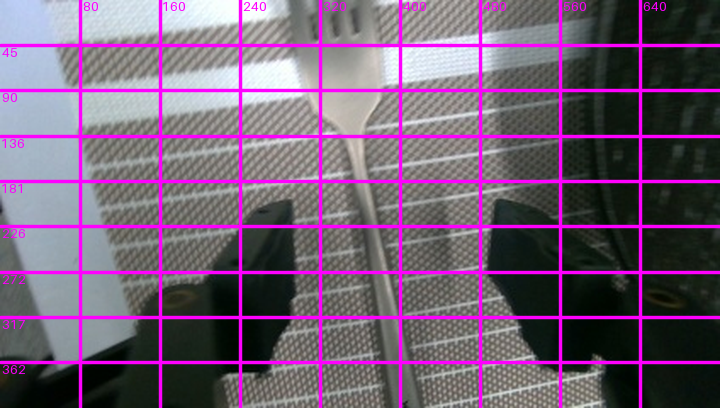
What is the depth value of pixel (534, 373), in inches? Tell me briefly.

Somewhere near 5.4 inches.

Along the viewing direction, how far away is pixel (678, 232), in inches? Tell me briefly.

Approximately 4.4 inches.

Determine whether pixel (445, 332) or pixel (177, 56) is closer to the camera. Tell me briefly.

Closer: pixel (177, 56)

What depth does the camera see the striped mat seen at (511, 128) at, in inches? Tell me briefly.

Roughly 4.7 inches.

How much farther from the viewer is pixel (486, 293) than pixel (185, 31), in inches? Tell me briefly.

Around 1.0 inches deeper.

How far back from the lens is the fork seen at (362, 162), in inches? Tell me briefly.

Close to 4.5 inches.

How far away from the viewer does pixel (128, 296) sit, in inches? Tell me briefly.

Roughly 4.8 inches.

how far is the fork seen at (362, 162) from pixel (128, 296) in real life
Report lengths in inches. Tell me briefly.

It's about 3.5 inches.

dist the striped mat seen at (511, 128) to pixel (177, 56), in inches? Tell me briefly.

Just about 4.1 inches.

